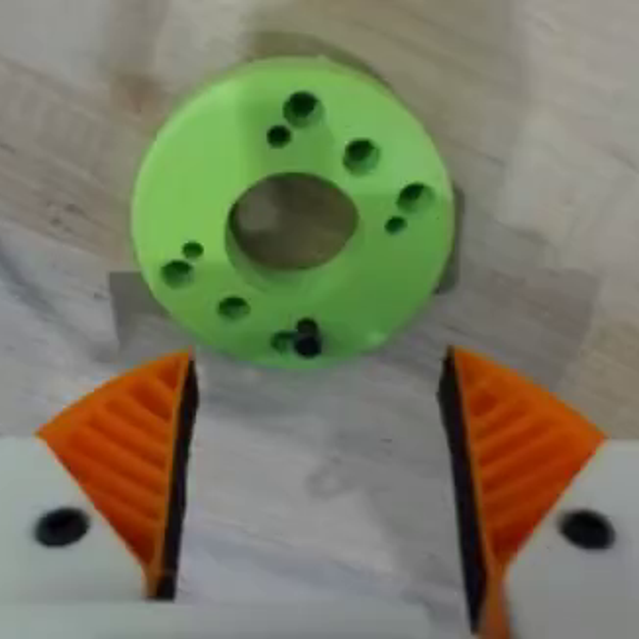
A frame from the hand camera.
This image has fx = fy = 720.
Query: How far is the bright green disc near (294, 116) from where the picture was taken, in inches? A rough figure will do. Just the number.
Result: 7
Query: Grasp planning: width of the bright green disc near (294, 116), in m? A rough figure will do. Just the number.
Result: 0.09
